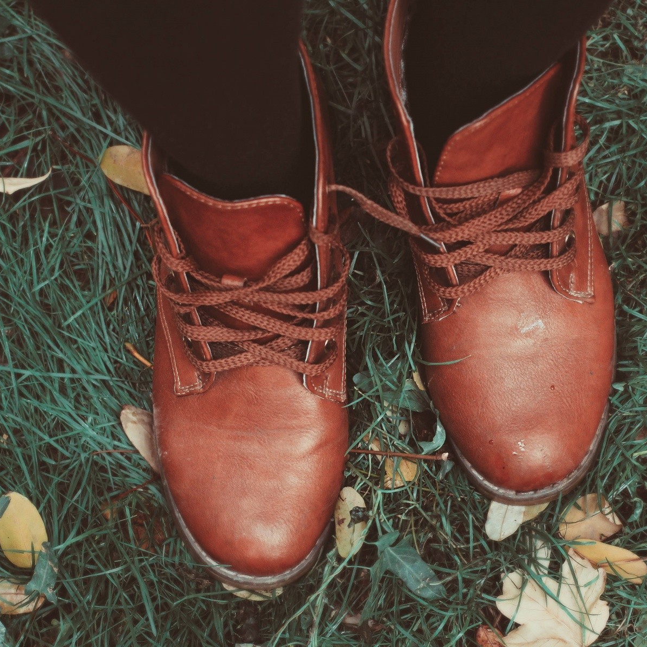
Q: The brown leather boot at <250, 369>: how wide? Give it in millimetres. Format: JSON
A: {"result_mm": 96}
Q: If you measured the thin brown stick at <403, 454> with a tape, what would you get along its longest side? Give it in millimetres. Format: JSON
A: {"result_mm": 55}
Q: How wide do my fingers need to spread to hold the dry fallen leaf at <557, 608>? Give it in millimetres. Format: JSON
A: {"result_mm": 53}
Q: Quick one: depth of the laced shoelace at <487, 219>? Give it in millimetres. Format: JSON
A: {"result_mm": 408}
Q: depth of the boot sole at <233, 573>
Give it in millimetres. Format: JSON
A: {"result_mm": 435}
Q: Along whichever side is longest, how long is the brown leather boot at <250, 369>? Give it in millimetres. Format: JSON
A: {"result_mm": 277}
